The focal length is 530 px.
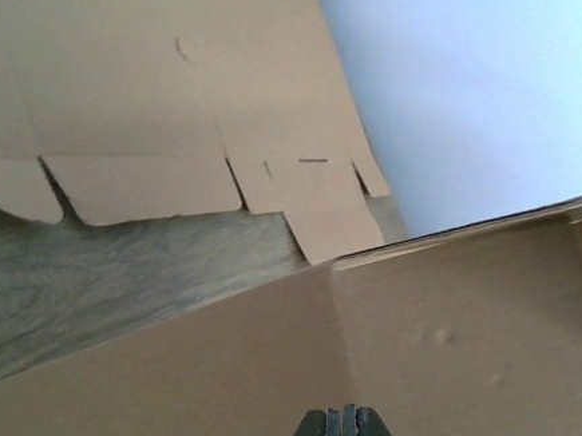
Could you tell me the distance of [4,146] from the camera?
35.8cm

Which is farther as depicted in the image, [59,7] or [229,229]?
[229,229]

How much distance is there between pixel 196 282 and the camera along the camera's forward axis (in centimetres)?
44.0

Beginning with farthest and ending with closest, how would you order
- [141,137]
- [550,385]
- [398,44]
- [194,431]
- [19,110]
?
1. [398,44]
2. [141,137]
3. [19,110]
4. [194,431]
5. [550,385]

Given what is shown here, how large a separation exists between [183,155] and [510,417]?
0.407 m

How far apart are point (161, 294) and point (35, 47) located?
0.202 meters

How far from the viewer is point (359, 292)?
128mm

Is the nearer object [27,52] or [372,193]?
[27,52]

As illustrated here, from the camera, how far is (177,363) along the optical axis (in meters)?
0.167

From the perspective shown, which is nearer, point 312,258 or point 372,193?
point 312,258

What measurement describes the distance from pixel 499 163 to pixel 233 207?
1.427 ft

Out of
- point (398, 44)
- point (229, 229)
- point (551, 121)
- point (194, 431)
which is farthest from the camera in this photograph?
point (398, 44)

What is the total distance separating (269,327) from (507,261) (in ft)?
0.214

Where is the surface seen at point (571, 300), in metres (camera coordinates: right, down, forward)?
(0.062, 0.018, 0.109)

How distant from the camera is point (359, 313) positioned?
12.7 centimetres

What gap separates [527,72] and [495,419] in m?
0.693

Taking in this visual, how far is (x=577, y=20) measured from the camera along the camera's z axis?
2.146 ft

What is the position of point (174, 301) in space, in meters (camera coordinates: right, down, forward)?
(-0.091, 0.066, 0.419)

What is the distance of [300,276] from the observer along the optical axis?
0.138 m

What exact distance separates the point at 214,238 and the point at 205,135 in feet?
0.335

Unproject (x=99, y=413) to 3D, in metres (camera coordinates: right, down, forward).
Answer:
(-0.069, 0.072, 0.193)

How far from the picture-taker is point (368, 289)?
0.127 m

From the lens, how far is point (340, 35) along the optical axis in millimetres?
834
